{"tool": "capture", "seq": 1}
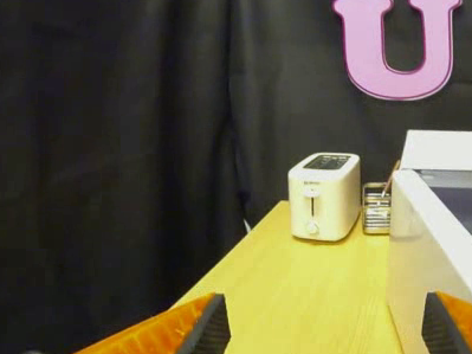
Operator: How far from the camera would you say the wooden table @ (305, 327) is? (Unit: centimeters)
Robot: 53.0
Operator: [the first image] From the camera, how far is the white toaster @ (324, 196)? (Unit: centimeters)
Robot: 74.4
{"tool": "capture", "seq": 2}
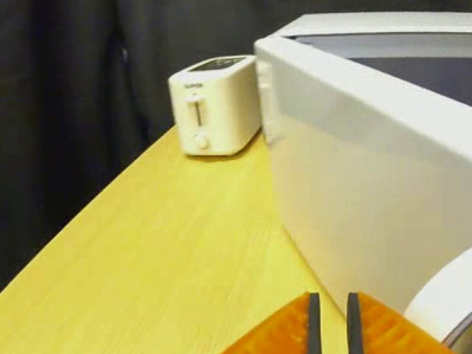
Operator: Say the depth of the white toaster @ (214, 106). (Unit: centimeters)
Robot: 64.5
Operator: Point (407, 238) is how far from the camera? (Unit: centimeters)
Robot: 17.1
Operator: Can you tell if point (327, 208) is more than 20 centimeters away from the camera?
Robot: yep
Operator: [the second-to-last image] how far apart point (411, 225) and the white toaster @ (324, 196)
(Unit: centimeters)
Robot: 37.3
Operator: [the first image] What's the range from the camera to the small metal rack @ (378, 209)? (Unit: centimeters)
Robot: 81.1
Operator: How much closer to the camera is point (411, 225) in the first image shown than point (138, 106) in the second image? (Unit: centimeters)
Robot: 63.6
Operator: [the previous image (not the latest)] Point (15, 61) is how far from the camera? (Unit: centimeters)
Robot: 53.1
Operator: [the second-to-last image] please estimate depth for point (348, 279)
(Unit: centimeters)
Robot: 64.2
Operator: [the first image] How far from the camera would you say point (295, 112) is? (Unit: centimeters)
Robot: 100.8
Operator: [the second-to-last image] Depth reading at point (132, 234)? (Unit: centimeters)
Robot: 77.8
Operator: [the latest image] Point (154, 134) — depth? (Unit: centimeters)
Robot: 103.8
